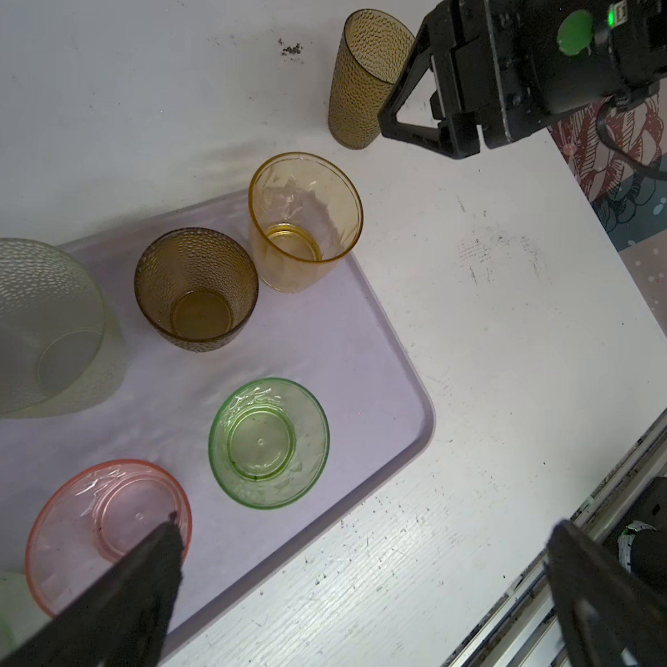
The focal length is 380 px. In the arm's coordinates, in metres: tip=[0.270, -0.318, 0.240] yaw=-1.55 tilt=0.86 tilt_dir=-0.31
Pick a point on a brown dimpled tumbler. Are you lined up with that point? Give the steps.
Brown dimpled tumbler: at (378, 40)
Where the gripper would land, going straight down: (258, 489)
Gap right in the image ~ 0.073 m
Gap up in the image ~ 0.378 m
Image right, in the arm's axes = (cos(yaw), sin(yaw)) = (cos(-1.55), sin(-1.55)) = (0.021, -1.000)
Image up, in the arm's axes = (-sin(yaw), cos(yaw)) = (1.000, 0.021)
Move = gap right * image right + gap up * image up = 0.073 * (0.021, -1.000) + 0.378 * (1.000, 0.021) = (0.380, -0.065) m
Target = tip + move = (0.270, -0.318) + (0.380, -0.065) = (0.650, -0.383) m
Length of the move = sqrt(0.380**2 + (-0.065)**2) = 0.386 m
Lined up (within 0.02 m)? 0.386 >= 0.02, so no
